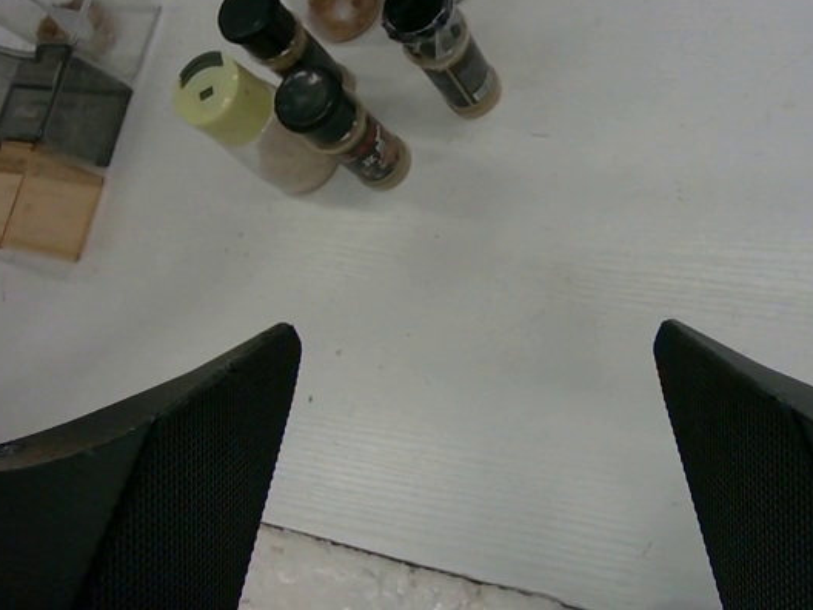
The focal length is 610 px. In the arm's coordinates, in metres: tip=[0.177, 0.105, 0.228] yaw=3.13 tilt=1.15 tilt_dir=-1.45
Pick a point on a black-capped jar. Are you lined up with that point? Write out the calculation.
Black-capped jar: at (314, 108)
Where the gripper would land if lowered vertically: (590, 370)
Offset right in the picture ≈ -0.125 m
Offset up in the picture ≈ 0.133 m
Picture right, in the arm's axes = (cos(yaw), sin(yaw)) = (cos(3.13), sin(3.13)) = (-1.000, 0.012)
Picture up, in the arm's axes = (-sin(yaw), cos(yaw)) = (-0.012, -1.000)
Move = offset right · picture right + offset up · picture up = -0.125 · (-1.000, 0.012) + 0.133 · (-0.012, -1.000) = (0.123, -0.135) m
Goal = tip + move = (0.177, 0.105) + (0.123, -0.135) = (0.300, -0.030) m
Distance to move = √(0.123² + (-0.135)²) = 0.183 m
Lined up (within 0.02 m)? 0.183 ≥ 0.02, so no
